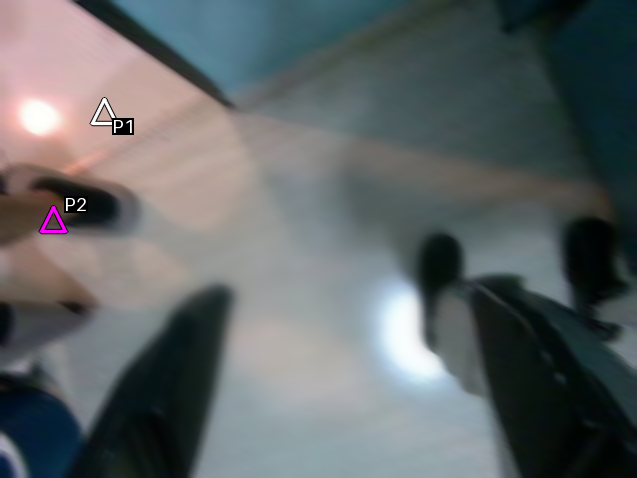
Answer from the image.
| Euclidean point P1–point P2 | 226 millimetres. |
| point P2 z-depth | 603 millimetres. |
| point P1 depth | 713 millimetres. |
